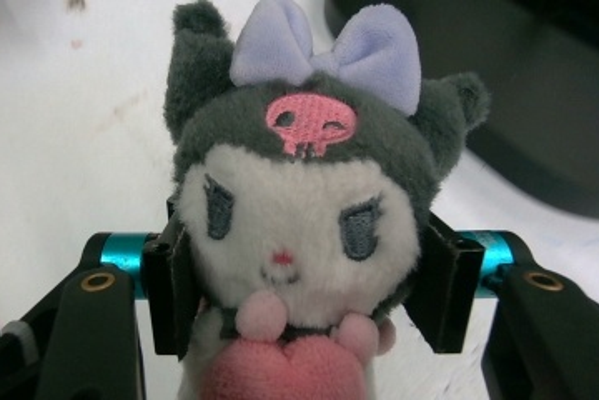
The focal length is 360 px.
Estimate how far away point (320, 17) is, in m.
0.305
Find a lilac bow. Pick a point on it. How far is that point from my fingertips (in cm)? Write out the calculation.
Where the fingertips would meet: pixel (284, 220), depth ≈ 11.2 cm
Lilac bow: pixel (371, 60), depth ≈ 6.8 cm
Ahead = object depth − fingertip depth = 6.8 − 11.2 = -4.4 cm
Right of the fingertips ≈ 1.3 cm
Down from the fingertips ≈ -3.3 cm
Distance = √(ahead² + right² + down²) = √((-4.4)² + 1.3² + (-3.3)²) = 5.7 cm
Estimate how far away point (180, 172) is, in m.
0.070
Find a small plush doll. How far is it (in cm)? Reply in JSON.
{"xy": [318, 137], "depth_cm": 6.1}
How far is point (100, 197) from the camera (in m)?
0.258
